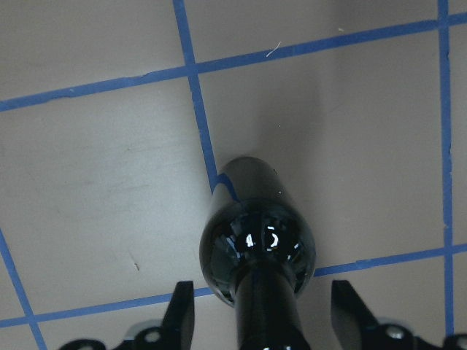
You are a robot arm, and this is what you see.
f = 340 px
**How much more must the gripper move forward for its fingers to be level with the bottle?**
around 23 mm

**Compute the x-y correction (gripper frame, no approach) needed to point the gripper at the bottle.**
1 mm to the left, 17 mm up

